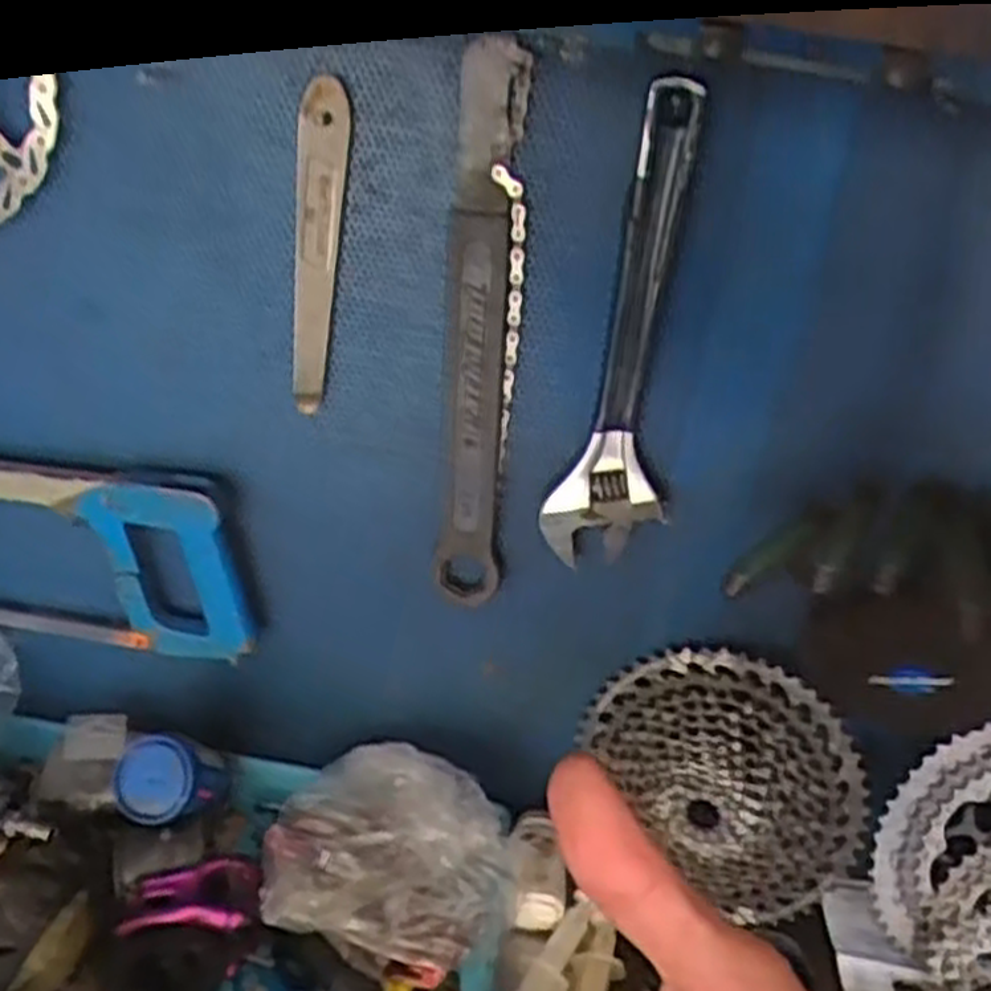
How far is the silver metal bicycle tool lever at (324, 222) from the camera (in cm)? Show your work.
Opposite edges: (322, 74), (316, 411)
True size ~ 19.3 cm
Size in pixels = sqrt((322 - 316)**2 + (411 - 74)**2) = 337 px
Focal length ~ 1040 px
Depth = focal length * true size / size in pixels = 1040 * 19.3 / 337 = 59.6 cm
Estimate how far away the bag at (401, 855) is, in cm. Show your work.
Opposite edges: (261, 862), (511, 864)
True size ~ 16.4 cm
Size in pixels = sqrt((511 - 261)**2 + (864 - 862)**2) = 250 px
Depth = focal length * true size / size in pixels = 1040 * 16.4 / 250 = 68.2 cm
